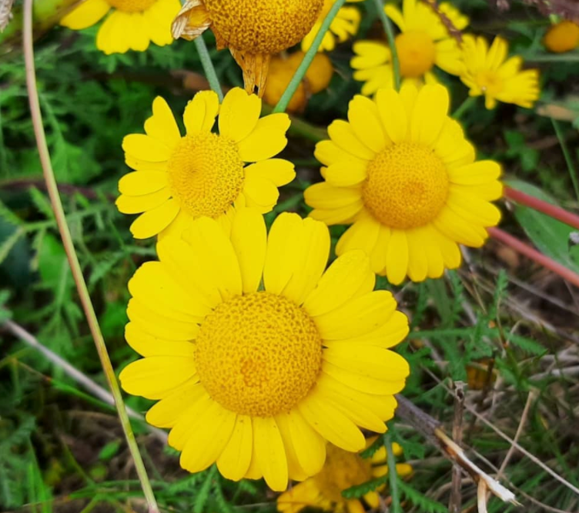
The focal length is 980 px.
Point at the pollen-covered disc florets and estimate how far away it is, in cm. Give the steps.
Position in the image: (259, 353)
Edge pixels: (197, 363), (320, 344)
Apparent size = √((320 - 197)² + (363 - 344)²) = 124 px
Real size ≈ 1.5 cm
Depth = focal length · real size / apparent size = 980 · 1.5 / 124 = 11.9 cm
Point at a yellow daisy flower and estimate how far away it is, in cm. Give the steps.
Position in the image: (263, 347)
Edge pixels: (129, 289), (395, 404)
Apparent size = √((395 - 129)² + (404 - 289)²) = 290 px
Real size ≈ 3.6 cm
Depth = focal length · real size / apparent size = 980 · 3.6 / 290 = 12.2 cm
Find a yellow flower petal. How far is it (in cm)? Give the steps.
Position in the image: (249, 246)
Edge pixels: (247, 209), (252, 291)
Apparent size = √((252 - 247)² + (291 - 209)²) = 82 px
Real size ≈ 1.0 cm
Depth = focal length · real size / apparent size = 980 · 1.0 / 82 = 12.0 cm
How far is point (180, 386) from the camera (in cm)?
12.6
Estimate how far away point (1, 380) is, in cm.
18.3
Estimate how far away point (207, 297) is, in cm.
12.5
